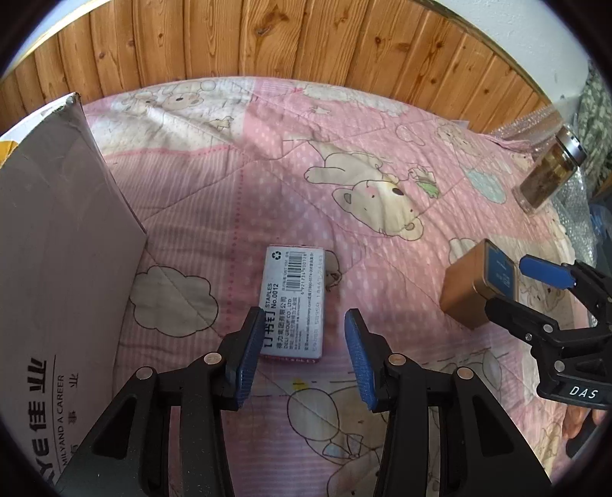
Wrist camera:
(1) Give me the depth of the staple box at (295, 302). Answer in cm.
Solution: 12.7 cm
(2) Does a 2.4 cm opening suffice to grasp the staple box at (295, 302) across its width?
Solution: no
